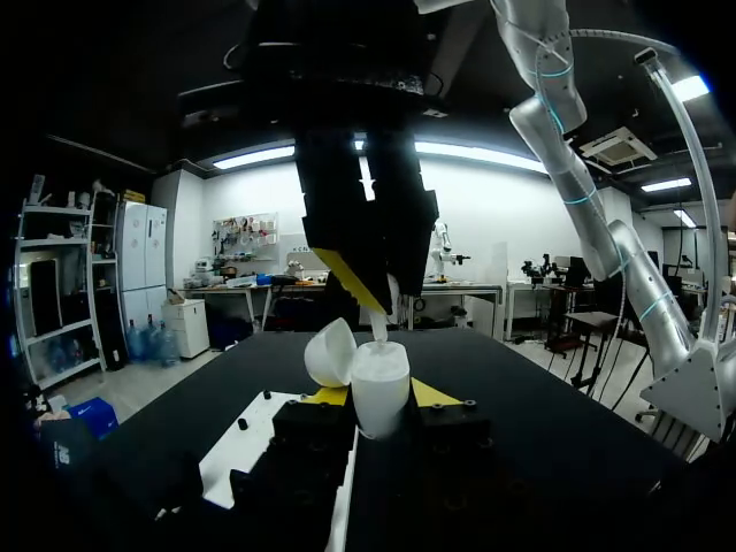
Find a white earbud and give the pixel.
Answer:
(381,324)

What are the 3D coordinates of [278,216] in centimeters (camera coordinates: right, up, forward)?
(-146.8, 100.8, 303.3)

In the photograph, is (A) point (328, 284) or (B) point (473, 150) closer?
(A) point (328, 284)

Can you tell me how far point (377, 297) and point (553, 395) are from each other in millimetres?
373

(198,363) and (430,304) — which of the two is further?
(430,304)

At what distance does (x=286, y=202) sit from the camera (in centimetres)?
303.0

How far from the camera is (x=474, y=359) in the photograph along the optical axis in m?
0.48

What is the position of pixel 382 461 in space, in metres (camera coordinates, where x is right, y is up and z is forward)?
(-0.003, -0.180, 0.207)

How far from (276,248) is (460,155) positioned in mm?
2815

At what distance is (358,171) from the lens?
8.9 cm

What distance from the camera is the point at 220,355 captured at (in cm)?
46.5

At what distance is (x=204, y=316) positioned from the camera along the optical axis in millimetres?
2282

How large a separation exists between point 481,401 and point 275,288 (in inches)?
105.29

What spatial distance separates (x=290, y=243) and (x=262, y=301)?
86.9cm

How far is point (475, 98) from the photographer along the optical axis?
7.503 feet

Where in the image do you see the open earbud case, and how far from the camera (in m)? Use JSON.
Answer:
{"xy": [381, 390], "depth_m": 0.084}

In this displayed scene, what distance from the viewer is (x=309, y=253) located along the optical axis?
10.119 ft

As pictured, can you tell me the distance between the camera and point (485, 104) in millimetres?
2355

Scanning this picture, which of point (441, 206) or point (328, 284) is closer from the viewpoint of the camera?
point (328, 284)
